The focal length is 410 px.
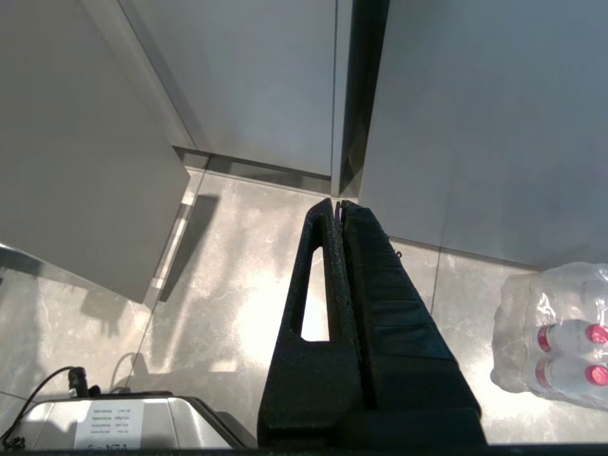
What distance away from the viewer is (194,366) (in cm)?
82.4

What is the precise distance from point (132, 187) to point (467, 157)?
52.5cm

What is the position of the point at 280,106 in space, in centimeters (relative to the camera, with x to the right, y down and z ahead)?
(-3.8, -20.0, 67.5)

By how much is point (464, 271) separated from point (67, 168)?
73.7 centimetres

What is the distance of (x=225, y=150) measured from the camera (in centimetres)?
85.5

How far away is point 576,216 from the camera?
60.0 cm

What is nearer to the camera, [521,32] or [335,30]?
[521,32]

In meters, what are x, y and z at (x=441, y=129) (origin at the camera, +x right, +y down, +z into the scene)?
(0.173, -0.123, 0.508)

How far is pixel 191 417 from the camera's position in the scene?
0.603 m

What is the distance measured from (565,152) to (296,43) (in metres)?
0.365

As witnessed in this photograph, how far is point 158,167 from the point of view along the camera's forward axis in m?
0.751

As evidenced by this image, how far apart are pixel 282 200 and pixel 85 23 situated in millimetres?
505

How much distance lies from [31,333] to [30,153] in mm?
562

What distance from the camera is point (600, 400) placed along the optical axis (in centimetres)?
65.5

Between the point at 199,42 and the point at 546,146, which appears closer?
the point at 546,146

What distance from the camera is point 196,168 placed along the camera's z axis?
0.964 metres

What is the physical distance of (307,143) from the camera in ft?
2.493

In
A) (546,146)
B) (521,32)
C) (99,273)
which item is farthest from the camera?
(99,273)

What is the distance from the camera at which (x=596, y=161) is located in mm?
482

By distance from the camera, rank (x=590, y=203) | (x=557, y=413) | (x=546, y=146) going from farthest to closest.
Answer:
1. (x=557, y=413)
2. (x=590, y=203)
3. (x=546, y=146)

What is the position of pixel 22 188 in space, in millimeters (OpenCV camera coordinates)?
(-325, -46, 471)

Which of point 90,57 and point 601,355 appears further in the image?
point 601,355

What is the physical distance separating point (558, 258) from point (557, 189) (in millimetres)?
246
